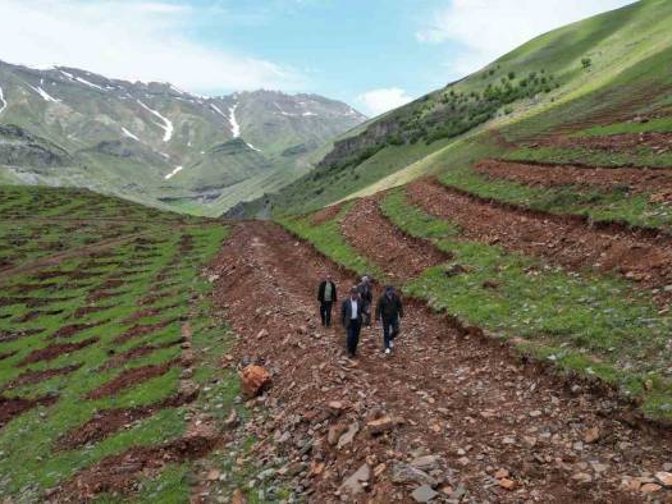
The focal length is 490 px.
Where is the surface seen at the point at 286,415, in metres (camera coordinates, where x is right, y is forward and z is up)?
(-1.89, 18.75, -6.18)

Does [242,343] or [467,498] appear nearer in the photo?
[467,498]

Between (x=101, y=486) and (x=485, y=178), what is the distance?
41712 millimetres

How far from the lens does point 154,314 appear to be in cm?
4109

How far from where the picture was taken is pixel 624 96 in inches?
2456

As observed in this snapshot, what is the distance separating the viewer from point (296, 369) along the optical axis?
21964 mm

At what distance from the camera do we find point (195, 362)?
91.5 ft

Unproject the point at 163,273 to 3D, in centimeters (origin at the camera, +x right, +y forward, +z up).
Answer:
(-2033, 5855, -249)

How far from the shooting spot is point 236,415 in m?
20.2

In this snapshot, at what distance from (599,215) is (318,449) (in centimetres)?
2131

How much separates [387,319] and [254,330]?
10447 mm

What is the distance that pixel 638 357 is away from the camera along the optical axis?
603 inches

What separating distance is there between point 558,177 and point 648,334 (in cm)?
2398

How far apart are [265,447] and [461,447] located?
7.14 m

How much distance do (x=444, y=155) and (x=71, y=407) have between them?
199ft

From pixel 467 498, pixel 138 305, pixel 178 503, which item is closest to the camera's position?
pixel 467 498

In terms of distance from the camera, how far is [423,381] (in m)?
18.8

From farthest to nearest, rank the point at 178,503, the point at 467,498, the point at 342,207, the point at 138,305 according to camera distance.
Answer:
the point at 342,207
the point at 138,305
the point at 178,503
the point at 467,498

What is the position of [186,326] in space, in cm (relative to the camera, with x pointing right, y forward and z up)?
(-1074, 3566, -538)

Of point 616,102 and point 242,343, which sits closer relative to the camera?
point 242,343

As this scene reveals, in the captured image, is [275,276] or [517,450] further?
[275,276]

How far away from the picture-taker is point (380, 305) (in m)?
23.1

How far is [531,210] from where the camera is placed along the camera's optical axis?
34.6 m
